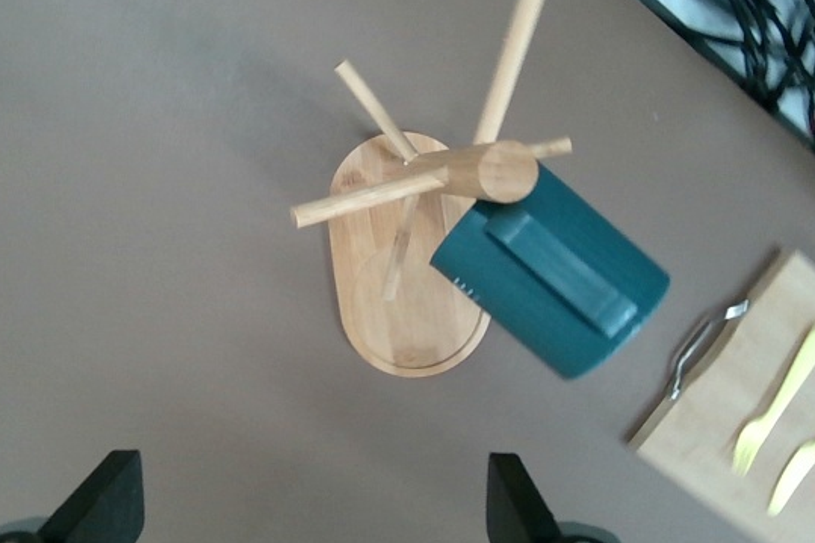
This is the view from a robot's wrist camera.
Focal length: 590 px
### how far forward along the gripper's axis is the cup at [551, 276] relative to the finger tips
Around 9.6 cm to go.

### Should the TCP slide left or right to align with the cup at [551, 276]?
Right, no doubt.

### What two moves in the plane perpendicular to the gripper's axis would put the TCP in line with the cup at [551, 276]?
It's 9.8 cm right and 4.9 cm up.

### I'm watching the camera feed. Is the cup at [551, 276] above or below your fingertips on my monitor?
In the picture, the cup at [551, 276] is above the fingertips.

